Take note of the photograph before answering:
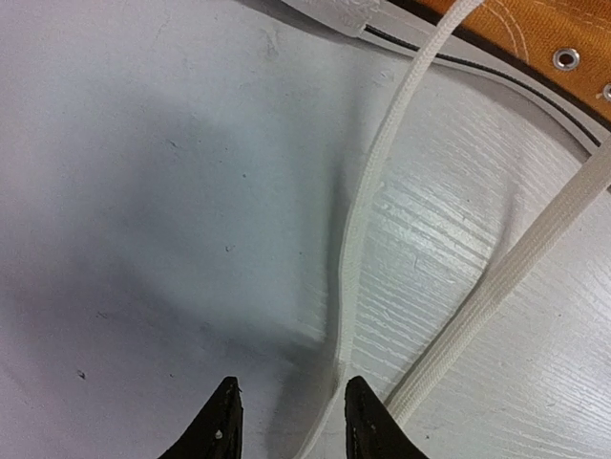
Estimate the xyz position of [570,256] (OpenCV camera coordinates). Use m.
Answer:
(0.112, 0.014, 0.100)

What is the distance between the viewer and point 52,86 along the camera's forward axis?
10.6 centimetres

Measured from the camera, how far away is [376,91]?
3.97 inches

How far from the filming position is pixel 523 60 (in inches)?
2.74

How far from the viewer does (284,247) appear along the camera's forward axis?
10.5 cm

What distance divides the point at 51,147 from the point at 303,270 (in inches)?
4.57

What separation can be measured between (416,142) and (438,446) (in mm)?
124

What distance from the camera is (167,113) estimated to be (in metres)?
0.10

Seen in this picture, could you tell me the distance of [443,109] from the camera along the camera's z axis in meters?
0.10

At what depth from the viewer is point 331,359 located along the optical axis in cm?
10.7

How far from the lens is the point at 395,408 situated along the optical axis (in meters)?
0.11

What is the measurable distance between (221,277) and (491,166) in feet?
0.34

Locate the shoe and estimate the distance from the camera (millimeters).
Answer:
(535,29), 59 millimeters

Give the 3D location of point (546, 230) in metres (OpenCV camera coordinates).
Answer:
(0.096, 0.003, 0.100)

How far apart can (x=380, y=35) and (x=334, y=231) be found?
6.8 cm
